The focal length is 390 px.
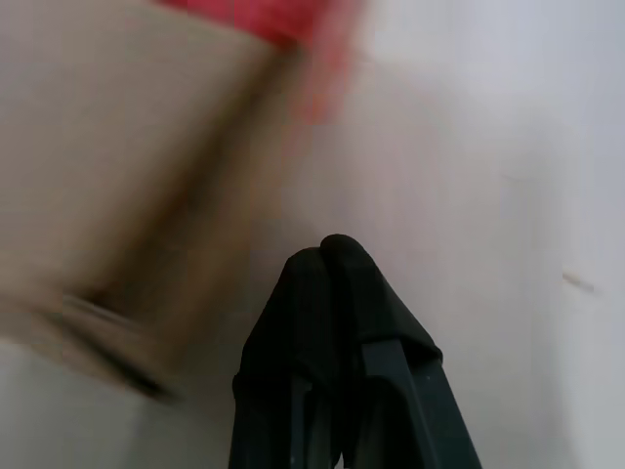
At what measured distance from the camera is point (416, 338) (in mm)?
62

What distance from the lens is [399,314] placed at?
0.216 ft

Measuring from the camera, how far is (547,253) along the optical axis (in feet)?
0.378

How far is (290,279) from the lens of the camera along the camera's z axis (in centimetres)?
7.2

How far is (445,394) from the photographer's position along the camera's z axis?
0.059m

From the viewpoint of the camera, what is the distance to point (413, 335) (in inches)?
2.46

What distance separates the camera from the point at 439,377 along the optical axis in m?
0.061

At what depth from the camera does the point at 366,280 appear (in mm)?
70
